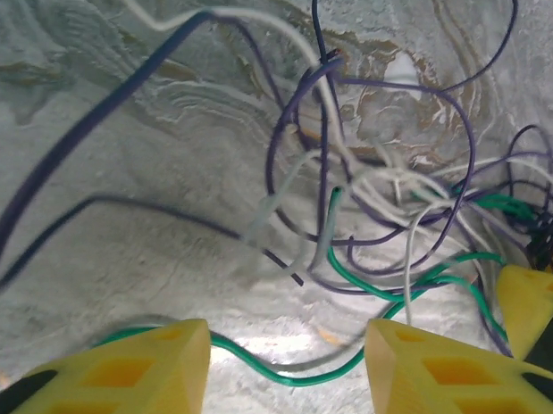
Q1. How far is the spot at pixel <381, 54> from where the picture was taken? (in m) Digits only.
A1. 0.139

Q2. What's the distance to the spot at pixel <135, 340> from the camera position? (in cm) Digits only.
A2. 7.8

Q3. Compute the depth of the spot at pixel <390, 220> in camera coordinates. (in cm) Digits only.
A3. 15.0

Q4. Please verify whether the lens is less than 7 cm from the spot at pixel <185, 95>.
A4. Nope.

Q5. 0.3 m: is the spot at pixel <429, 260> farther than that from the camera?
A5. Nope.

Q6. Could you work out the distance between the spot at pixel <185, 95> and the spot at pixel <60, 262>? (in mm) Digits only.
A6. 61

